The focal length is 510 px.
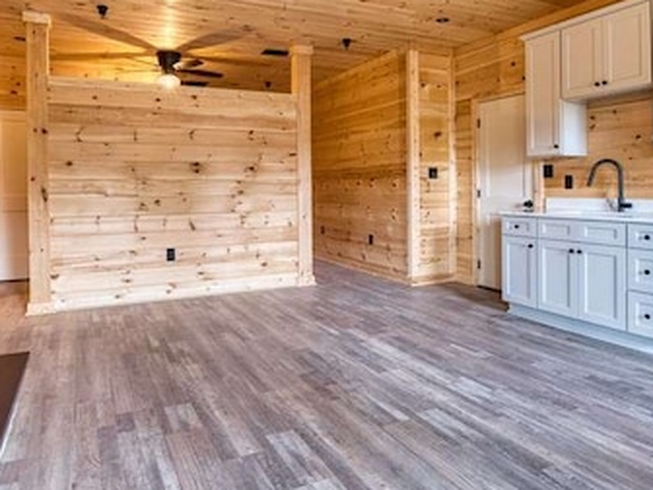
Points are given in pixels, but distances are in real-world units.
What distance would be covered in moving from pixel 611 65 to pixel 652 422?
2.56 meters

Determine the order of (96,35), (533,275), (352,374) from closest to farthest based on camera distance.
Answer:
(352,374) < (533,275) < (96,35)

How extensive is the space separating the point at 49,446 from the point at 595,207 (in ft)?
13.5

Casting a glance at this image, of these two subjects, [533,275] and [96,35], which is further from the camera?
[96,35]

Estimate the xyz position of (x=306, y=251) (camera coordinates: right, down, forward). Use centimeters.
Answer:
(-22, 4, 574)

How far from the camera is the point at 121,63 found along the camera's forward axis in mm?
6350

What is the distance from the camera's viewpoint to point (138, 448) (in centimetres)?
236

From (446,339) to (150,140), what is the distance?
10.9 feet

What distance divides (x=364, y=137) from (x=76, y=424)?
4.87m

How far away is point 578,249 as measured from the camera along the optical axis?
3.73m

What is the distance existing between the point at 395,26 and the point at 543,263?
2.66m

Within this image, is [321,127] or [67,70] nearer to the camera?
[67,70]

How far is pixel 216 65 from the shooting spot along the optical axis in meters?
6.64

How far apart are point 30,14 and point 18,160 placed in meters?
2.39

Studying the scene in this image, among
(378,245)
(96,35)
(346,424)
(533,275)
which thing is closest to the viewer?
(346,424)

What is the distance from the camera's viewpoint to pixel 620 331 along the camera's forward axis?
3.53m

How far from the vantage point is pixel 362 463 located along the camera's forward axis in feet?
7.22

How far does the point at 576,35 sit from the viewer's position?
12.8 feet

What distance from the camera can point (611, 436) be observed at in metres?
2.36

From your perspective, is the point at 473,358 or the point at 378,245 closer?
the point at 473,358

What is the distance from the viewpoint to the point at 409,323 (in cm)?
421

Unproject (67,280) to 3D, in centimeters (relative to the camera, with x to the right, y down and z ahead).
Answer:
(-239, 30, 482)

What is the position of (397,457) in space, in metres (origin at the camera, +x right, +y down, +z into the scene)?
(0.30, 0.87, 2.24)
